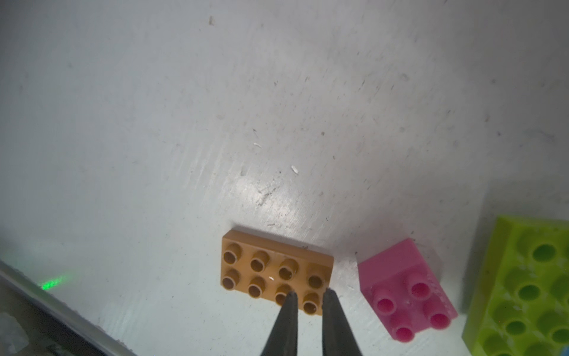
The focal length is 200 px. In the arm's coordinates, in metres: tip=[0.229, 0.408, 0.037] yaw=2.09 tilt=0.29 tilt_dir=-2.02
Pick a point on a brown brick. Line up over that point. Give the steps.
Brown brick: pixel (275, 271)
Spot straight below the gripper: (303, 277)
Error right in the picture ≈ -0.016 m
Error up in the picture ≈ 0.001 m
Picture right, in the arm's axes = (cos(yaw), sin(yaw)) = (cos(2.09), sin(2.09)) = (-0.496, 0.868)
Picture up, in the arm's axes = (-sin(yaw), cos(yaw)) = (-0.868, -0.496)
Move = error right × picture right + error up × picture up = -0.016 × (-0.496, 0.868) + 0.001 × (-0.868, -0.496) = (0.007, -0.014) m
New position = tip + move = (0.229, 0.408) + (0.007, -0.014) = (0.236, 0.394) m
Distance to move = √(0.007² + (-0.014)²) = 0.016 m
Lined up to begin with (within 0.02 m)? 0.016 < 0.02, so yes
